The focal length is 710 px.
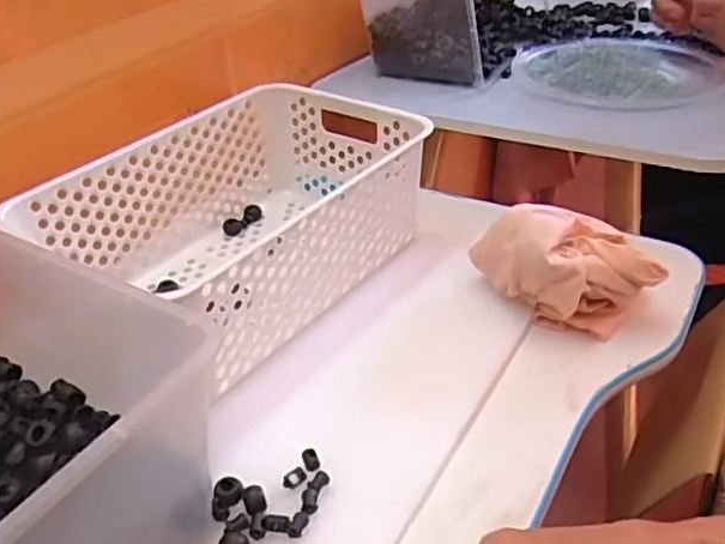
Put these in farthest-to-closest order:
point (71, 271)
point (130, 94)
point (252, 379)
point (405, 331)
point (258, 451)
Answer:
point (130, 94), point (405, 331), point (252, 379), point (258, 451), point (71, 271)

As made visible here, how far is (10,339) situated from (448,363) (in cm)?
31.2

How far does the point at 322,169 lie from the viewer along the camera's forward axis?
728 mm

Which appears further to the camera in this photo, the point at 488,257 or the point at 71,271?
the point at 488,257

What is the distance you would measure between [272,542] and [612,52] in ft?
2.200

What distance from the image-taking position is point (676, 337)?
0.549 m

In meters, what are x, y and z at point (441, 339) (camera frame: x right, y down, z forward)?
(0.064, 0.055, 0.570)

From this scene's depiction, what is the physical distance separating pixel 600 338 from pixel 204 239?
375mm

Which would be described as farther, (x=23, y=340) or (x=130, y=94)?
(x=130, y=94)

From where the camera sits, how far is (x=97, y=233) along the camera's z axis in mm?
605

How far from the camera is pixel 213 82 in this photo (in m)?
0.849

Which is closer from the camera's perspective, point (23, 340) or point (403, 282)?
point (23, 340)

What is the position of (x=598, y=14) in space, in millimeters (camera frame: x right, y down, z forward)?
(349, -380, 1036)

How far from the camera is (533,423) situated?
484 mm

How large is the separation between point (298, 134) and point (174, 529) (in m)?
0.425

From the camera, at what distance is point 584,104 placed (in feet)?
2.428

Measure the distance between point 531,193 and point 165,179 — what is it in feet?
3.675

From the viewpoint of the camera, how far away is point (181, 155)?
0.653 m

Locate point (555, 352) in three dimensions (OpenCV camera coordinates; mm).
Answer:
(149, 62, 541)

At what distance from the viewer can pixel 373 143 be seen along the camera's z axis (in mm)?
670

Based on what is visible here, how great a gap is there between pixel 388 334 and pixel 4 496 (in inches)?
11.33

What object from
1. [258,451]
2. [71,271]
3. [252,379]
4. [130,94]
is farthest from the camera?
[130,94]

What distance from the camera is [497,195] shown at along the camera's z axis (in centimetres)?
165.9
